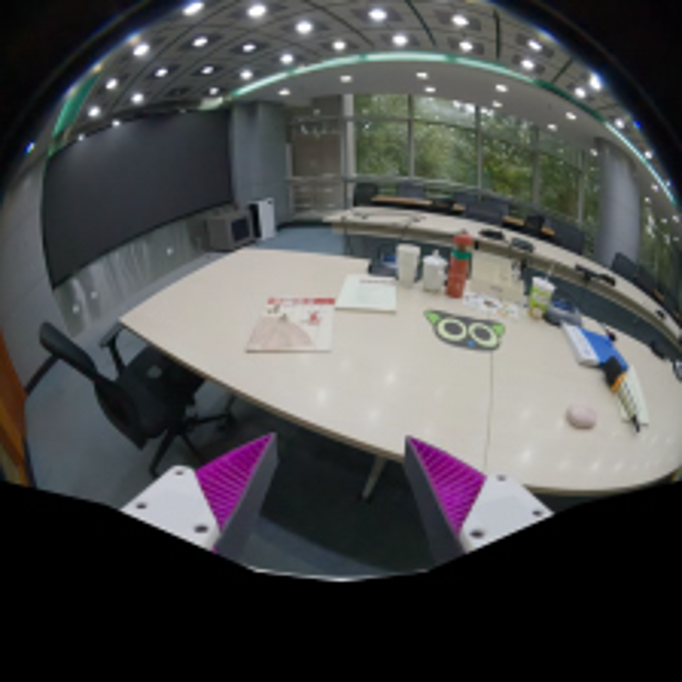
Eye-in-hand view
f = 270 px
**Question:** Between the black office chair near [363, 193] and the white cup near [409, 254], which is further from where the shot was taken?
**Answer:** That's the black office chair.

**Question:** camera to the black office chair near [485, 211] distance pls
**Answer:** 2.368 m or so.

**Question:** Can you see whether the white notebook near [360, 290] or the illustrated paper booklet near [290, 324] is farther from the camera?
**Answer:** It would be the white notebook.

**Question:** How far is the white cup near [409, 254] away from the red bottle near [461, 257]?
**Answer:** I get 0.175 m.

